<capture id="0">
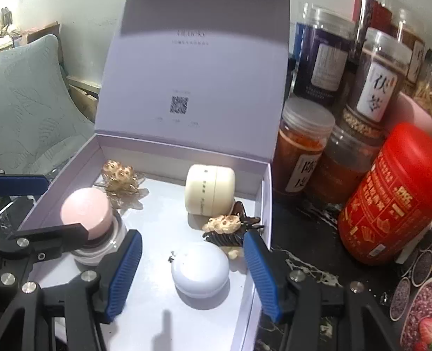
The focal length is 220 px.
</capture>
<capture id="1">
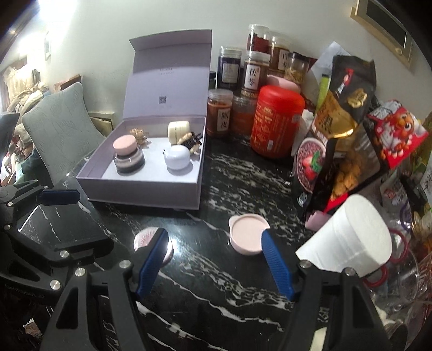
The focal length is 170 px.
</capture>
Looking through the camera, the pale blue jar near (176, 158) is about 293 mm away.
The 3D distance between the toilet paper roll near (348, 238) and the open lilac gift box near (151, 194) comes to 253 mm.
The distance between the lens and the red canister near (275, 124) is 299 mm.
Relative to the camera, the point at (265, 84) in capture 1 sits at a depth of 329 mm.
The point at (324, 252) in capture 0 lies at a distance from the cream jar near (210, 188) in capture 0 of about 157 mm.
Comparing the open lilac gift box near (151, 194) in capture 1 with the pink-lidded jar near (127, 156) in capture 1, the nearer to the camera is the open lilac gift box.
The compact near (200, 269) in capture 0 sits 162 mm from the camera.
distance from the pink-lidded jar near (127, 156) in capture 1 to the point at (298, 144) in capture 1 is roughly 366 mm
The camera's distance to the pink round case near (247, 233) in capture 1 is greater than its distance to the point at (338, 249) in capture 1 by 100 mm.
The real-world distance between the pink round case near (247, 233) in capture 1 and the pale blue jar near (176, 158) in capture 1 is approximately 180 mm.
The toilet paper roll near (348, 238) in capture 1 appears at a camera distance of 105 mm.
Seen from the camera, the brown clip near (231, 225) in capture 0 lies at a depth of 177 mm.
